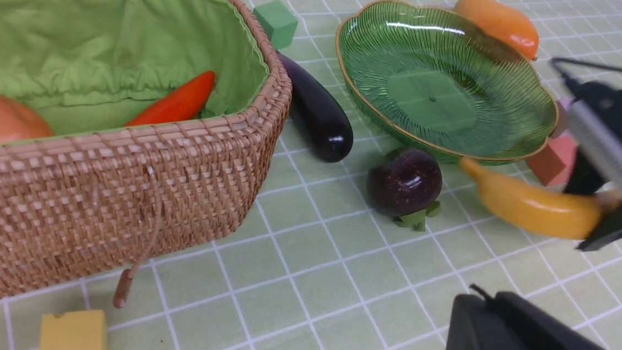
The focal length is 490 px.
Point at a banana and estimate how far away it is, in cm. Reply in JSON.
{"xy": [532, 206], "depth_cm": 38.2}
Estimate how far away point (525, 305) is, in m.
0.108
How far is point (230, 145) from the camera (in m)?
0.300
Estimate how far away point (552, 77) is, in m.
0.677
